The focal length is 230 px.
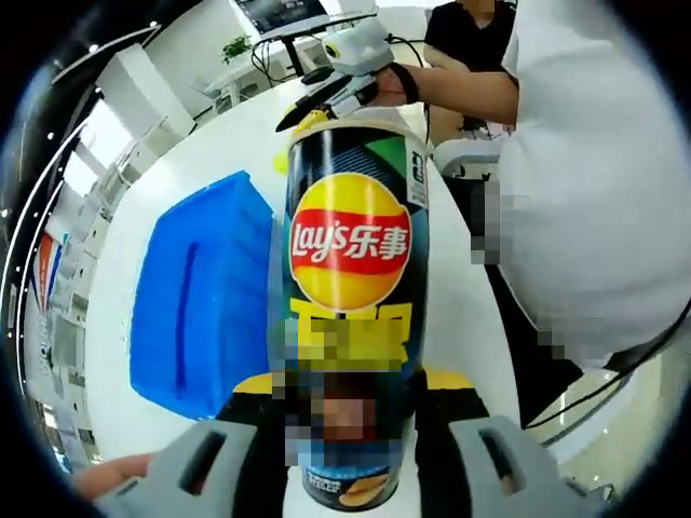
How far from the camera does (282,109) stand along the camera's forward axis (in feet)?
1.345

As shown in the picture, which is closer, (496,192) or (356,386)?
(356,386)

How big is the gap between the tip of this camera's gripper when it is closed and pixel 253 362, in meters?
0.093

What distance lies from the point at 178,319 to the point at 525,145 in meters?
0.463

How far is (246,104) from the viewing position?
0.521 metres

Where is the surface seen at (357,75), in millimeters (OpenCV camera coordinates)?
(7, -234, 212)

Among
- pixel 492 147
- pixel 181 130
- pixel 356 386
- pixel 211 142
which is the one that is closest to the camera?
pixel 356 386

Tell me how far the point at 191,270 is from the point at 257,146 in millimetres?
250

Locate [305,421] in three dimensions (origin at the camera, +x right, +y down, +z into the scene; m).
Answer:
(-0.018, 0.061, 0.070)

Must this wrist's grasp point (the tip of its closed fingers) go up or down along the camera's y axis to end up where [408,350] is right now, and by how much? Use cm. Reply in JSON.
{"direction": "up", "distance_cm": 1.9}

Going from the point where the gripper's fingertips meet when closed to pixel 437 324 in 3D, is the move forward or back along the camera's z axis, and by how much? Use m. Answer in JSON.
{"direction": "forward", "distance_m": 0.045}

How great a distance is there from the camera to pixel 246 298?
6.96 inches

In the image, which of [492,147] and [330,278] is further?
[492,147]

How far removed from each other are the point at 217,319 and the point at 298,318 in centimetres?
9.3

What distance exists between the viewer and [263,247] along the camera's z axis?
0.736ft

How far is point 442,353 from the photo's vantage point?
159 millimetres

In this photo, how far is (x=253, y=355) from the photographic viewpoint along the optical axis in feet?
0.539

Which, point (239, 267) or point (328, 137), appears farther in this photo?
point (239, 267)

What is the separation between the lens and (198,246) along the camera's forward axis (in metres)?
0.272

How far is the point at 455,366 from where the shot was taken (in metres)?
0.152

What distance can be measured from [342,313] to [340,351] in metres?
0.013

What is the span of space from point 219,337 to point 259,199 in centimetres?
15.5

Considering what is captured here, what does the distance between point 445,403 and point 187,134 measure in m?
4.383

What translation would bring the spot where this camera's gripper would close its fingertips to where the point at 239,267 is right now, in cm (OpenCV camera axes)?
(-9.2, -4.7, 4.9)

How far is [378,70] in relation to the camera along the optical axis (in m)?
0.207

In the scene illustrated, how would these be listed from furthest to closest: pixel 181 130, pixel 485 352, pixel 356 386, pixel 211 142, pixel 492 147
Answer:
1. pixel 181 130
2. pixel 211 142
3. pixel 492 147
4. pixel 485 352
5. pixel 356 386

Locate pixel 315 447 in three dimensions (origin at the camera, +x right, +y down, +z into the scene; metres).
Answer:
(-0.014, 0.071, 0.066)
